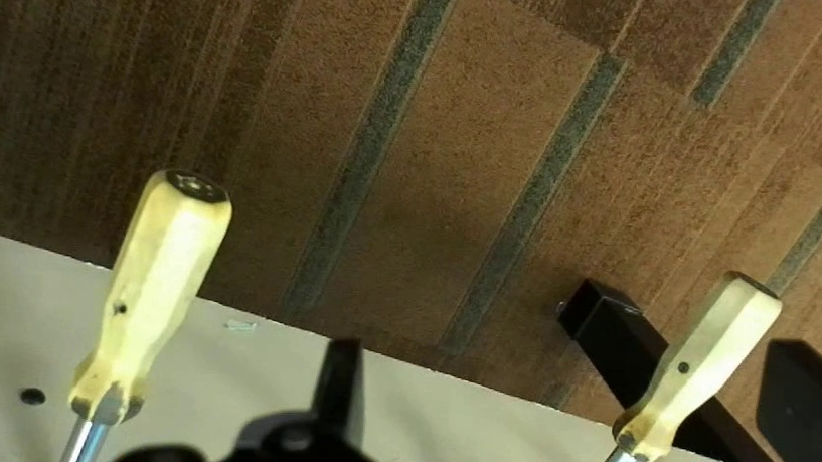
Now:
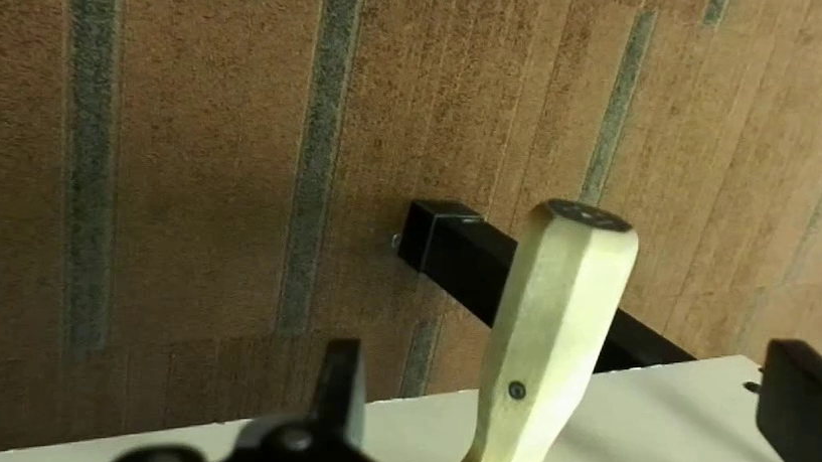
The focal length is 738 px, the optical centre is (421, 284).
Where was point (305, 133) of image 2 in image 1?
[522, 195]
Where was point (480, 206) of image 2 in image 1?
[642, 303]
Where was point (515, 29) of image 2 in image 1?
[723, 165]
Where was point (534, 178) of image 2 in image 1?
[697, 296]
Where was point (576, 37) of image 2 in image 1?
[775, 188]
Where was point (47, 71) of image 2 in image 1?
[359, 92]
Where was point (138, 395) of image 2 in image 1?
hidden
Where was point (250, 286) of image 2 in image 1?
[433, 300]
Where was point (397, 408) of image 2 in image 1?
[550, 412]
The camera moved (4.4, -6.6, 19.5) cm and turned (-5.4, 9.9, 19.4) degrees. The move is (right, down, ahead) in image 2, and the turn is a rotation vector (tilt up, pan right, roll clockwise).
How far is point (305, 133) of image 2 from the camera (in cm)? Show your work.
Match in image 1: (522, 195)
Lens distortion: small
Without the rotation = (522, 195) rotated by (5.4, -9.9, -19.4) degrees = (349, 118)
Shift in x = 349 − 305 = 44 px
Pixels from centre = 349 − 421 = -72 px
Depth = (focal length × move right − pixels from centre × move ahead) / shift = (738 × 4.4 − (-72) × 19.5) / 44 = (3247.2 − (-1404)) / 44 = 4651.2 / 44 = 105.7 cm
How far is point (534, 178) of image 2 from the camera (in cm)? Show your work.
Match in image 1: (697, 296)
Lens distortion: small
Without the rotation = (697, 296) rotated by (5.4, -9.9, -19.4) degrees = (540, 160)
Shift in y = 160 − 178 = -18 px
Pixels from centre = 160 − 284 = -124 px
Depth = (focal length × move down − pixels from centre × move ahead) / shift = (738 × (-6.6) − (-124) × 19.5) / (-18) = (-4870.8 − (-2418)) / (-18) = -2452.8 / (-18) = 136.3 cm
